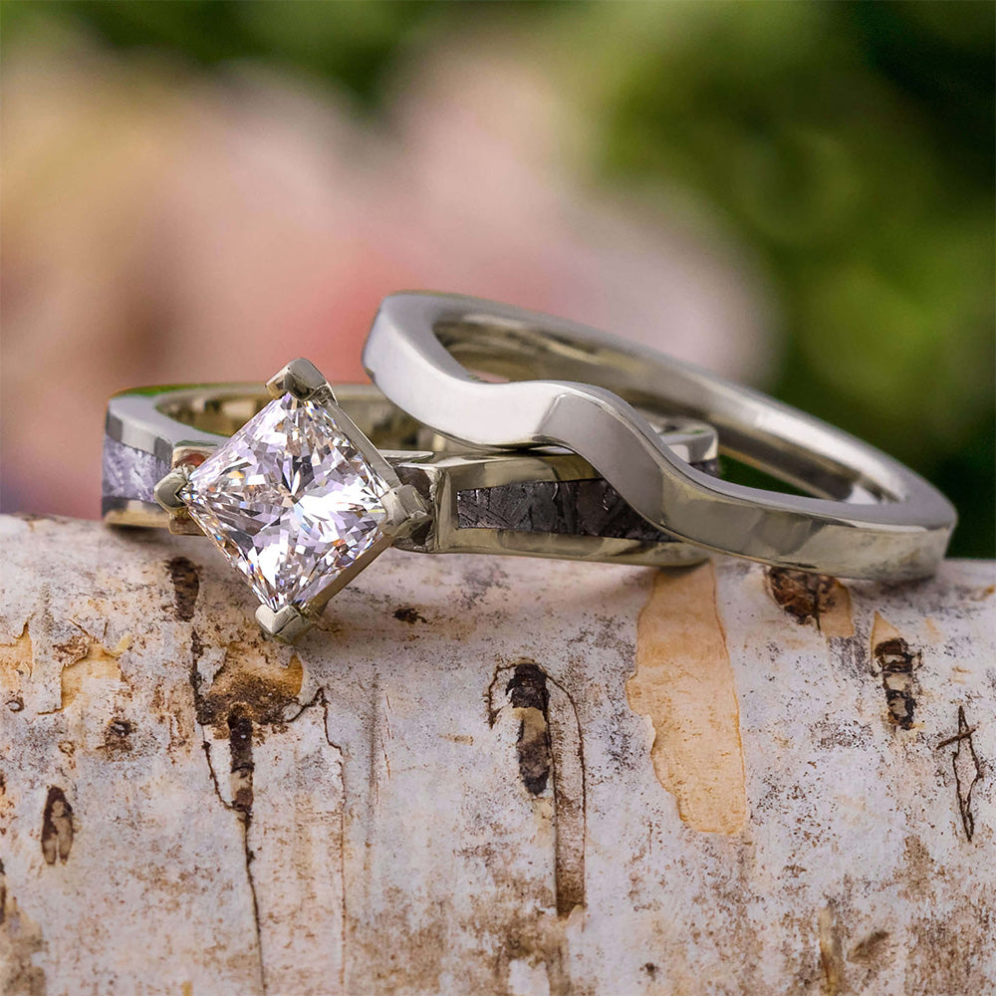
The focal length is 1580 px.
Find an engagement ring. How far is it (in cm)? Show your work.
Position in the image: (357, 489)
Edges: (108, 464), (700, 554)
Apparent span = √((700 - 108)² + (554 - 464)²) = 599 px
True span ≈ 2.0 cm
Depth = focal length · true span / apparent span = 1580 · 2.0 / 599 = 5.3 cm
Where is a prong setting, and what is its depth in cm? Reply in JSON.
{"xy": [301, 382], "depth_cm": 5.2}
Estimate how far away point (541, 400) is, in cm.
5.1
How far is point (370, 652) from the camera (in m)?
0.051
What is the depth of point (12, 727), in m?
0.047
